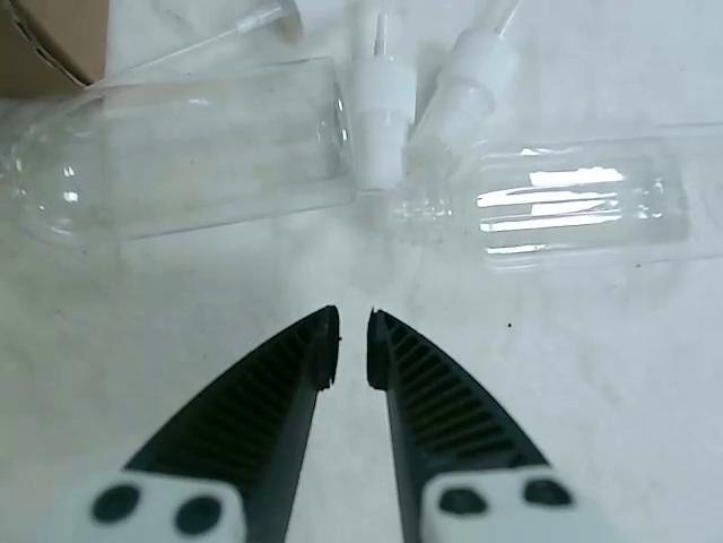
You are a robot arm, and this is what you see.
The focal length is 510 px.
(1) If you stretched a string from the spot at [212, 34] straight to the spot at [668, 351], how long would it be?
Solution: About 20.4 cm apart.
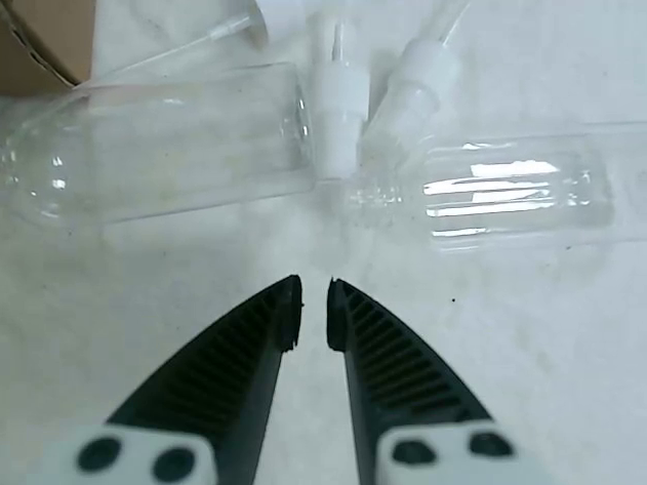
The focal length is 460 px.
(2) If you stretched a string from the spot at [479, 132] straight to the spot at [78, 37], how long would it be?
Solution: About 16.0 cm apart.
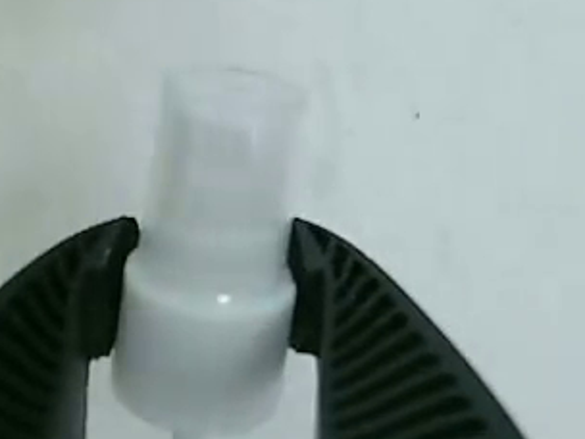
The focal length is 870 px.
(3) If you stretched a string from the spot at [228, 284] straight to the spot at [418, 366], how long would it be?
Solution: About 3.1 cm apart.
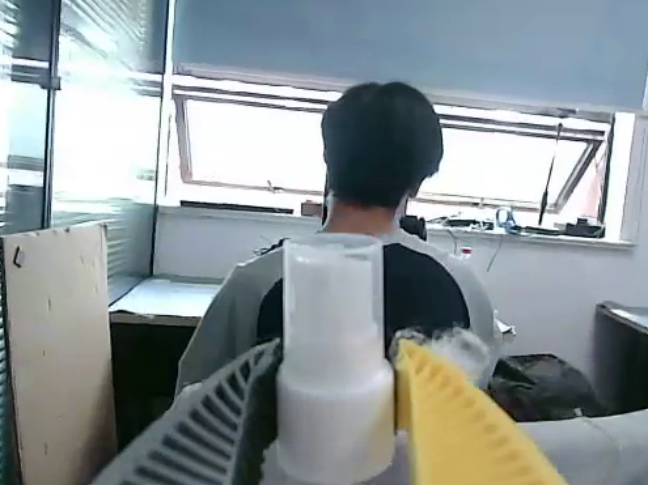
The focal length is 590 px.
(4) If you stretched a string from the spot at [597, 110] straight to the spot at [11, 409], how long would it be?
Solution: About 230.1 cm apart.
